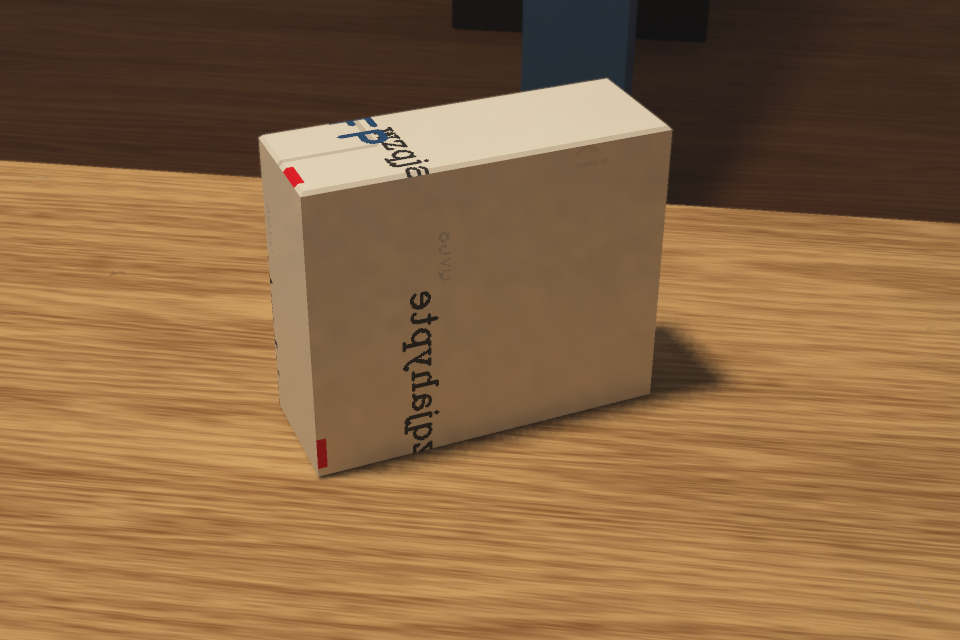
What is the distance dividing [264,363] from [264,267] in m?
0.05

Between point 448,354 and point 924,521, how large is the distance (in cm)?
10.8

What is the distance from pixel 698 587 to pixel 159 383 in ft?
0.46

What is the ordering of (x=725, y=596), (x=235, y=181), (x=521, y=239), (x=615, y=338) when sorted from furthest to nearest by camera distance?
(x=235, y=181)
(x=615, y=338)
(x=521, y=239)
(x=725, y=596)

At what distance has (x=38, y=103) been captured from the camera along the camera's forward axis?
203.7 centimetres

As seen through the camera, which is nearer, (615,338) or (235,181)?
(615,338)

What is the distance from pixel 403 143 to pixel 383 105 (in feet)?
5.78

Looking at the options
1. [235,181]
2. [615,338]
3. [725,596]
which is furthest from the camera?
[235,181]

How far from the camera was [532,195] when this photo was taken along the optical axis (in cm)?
30.5

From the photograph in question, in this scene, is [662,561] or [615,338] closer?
[662,561]

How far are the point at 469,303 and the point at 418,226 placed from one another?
2.4 cm

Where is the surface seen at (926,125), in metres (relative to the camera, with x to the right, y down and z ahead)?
(0.615, -0.268, 1.998)

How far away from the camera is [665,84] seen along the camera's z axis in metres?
2.11

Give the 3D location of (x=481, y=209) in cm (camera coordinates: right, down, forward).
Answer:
(0.0, -2.3, 30.2)

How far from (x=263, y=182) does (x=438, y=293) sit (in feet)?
0.15

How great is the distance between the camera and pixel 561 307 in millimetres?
324

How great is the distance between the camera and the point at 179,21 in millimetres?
2315

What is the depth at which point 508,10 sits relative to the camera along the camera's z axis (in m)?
2.26

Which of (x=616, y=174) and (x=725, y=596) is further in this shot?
(x=616, y=174)

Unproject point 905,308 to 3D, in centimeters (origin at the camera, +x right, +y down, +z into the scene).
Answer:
(11.3, -0.3, 38.4)

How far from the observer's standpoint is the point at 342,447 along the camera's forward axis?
1.045 feet

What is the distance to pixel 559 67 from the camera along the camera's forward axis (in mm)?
1324

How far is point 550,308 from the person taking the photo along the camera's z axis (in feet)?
1.06
